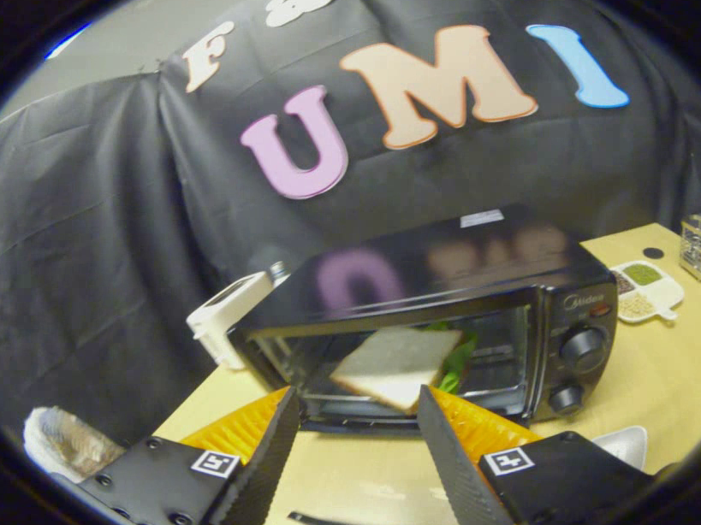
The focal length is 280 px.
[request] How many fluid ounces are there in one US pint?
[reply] There are 16 US fluid ounces in one US pint.
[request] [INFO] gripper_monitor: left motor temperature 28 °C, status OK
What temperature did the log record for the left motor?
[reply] 28 °C
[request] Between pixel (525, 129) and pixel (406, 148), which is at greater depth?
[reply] pixel (406, 148)
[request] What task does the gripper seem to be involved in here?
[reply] Toasting a sandwich
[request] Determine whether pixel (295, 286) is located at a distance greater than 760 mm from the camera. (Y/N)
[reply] N
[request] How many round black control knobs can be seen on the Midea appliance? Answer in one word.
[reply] Two
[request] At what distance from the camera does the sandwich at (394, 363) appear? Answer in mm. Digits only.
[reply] 234
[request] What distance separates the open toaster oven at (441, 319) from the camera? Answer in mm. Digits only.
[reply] 165
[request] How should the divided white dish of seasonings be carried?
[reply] Keep it level and move it slowly so the seasonings don't spill or mix.
